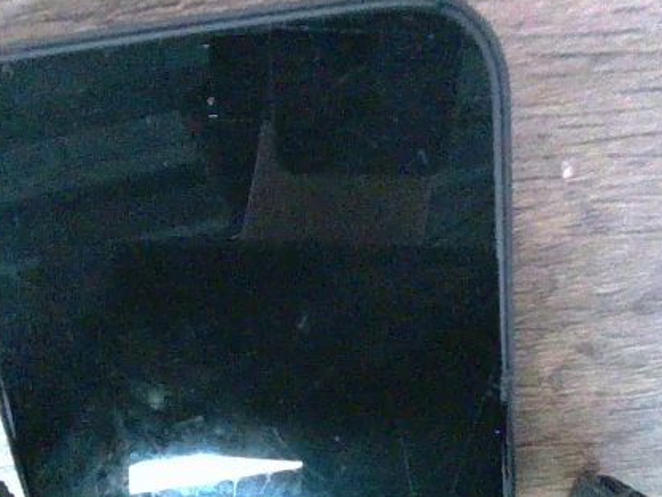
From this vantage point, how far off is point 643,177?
Looks like 83 mm.

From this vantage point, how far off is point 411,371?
Looks like 83 mm.

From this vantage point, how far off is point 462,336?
Looks like 82 mm.

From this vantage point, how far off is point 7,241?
Looks like 78 mm.

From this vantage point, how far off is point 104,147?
Looks like 76 mm.

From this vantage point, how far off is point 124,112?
Looks like 75 mm.

